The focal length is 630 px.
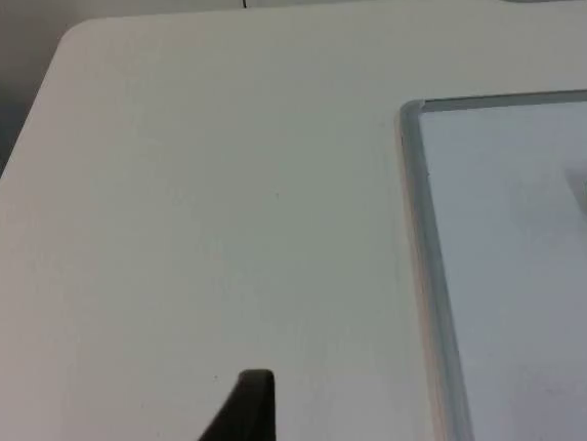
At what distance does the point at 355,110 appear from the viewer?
1.988 feet

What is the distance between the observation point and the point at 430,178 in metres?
0.535

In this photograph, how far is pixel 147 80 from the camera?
2.178 ft

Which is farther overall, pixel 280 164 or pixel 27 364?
pixel 280 164

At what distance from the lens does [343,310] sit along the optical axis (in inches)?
17.77

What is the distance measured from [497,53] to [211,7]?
1.078 feet

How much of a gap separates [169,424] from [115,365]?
0.202 feet

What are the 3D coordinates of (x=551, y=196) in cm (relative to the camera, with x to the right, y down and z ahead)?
(20.7, -1.9, 50.9)

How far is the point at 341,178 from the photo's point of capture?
544 millimetres

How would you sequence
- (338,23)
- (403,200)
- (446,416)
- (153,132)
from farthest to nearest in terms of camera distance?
1. (338,23)
2. (153,132)
3. (403,200)
4. (446,416)

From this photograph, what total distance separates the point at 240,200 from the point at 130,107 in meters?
0.182

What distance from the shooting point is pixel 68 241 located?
0.514 metres

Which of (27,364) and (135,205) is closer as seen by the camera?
(27,364)

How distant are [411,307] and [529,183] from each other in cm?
16.0

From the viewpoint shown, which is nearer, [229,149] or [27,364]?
[27,364]

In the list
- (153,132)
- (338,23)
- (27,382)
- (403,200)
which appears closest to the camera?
(27,382)

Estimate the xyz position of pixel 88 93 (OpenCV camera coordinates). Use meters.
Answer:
(-0.211, -0.130, 0.655)

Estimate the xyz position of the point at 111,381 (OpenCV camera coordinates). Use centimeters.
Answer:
(-12.3, 10.8, 42.4)

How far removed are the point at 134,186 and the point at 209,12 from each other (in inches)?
11.42

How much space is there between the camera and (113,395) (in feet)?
1.366

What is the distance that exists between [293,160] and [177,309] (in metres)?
0.179

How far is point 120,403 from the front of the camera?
0.412 m

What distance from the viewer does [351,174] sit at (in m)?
0.546
